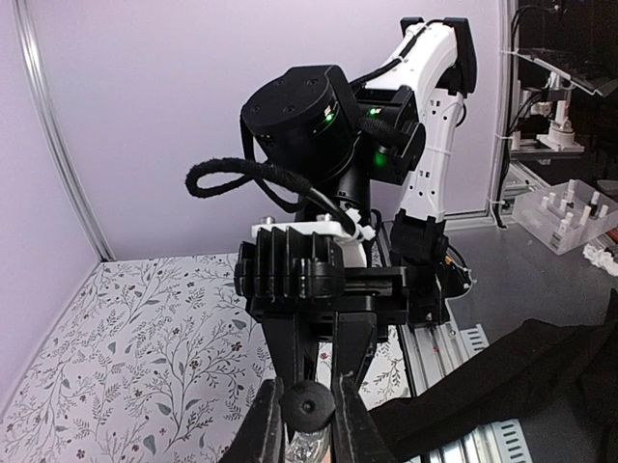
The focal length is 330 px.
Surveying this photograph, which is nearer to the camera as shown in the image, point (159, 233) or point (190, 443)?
point (190, 443)

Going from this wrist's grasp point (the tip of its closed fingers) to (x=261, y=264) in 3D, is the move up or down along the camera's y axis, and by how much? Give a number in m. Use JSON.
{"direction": "up", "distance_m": 0.039}

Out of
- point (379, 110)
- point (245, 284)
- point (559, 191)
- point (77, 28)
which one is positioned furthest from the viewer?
point (559, 191)

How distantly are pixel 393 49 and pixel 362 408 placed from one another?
2.024 ft

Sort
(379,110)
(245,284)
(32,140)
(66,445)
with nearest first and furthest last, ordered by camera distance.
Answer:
1. (245,284)
2. (379,110)
3. (66,445)
4. (32,140)

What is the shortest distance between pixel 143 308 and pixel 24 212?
0.35m

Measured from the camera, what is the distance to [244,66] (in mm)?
565

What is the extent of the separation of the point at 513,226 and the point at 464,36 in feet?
1.60

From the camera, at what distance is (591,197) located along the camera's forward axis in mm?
644

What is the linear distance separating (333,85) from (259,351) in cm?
41.6

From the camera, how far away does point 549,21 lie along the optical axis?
16.93 inches

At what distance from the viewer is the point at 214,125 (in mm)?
628

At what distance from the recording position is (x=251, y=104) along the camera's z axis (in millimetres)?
196

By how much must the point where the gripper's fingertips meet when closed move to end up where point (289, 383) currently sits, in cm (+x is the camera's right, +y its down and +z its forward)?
(-0.9, 3.3, 7.0)

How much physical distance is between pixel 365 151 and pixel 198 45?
19.15 inches

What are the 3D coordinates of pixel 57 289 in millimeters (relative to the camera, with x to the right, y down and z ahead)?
(-587, 149, 615)

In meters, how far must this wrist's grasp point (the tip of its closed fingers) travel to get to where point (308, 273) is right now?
0.04

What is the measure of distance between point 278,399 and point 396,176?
8.08 inches

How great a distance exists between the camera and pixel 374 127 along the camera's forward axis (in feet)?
0.72

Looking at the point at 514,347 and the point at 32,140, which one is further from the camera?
the point at 32,140

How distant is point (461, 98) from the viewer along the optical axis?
417mm

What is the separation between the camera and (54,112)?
1.960ft

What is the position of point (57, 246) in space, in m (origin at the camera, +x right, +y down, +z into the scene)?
(-0.596, 0.047, 0.633)

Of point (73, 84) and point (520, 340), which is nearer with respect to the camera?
point (520, 340)

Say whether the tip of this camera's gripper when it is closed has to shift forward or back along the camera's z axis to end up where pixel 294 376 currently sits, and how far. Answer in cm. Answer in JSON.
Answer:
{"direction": "forward", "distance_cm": 7.0}

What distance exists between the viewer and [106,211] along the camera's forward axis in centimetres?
74.0

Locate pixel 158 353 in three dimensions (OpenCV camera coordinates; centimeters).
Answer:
(-25.1, 21.6, 49.4)
